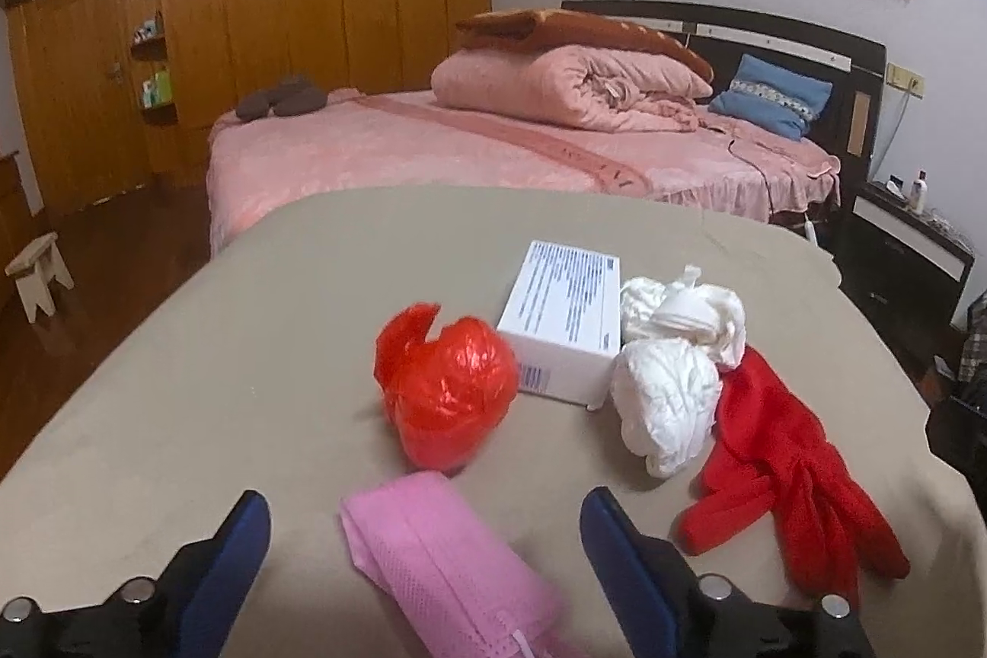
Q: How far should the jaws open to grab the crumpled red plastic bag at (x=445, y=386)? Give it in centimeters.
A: About 5.3 cm.
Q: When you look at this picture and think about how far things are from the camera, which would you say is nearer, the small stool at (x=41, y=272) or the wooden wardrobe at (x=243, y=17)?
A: The nearer one is the small stool.
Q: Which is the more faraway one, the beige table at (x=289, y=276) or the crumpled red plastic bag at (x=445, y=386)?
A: It's the beige table.
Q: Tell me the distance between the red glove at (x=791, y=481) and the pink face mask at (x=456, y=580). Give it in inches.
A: Best guess: 5.6 in.
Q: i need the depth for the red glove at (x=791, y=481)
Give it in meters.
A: Around 0.143 m.
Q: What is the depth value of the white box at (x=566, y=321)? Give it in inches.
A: Its depth is about 8.0 in.
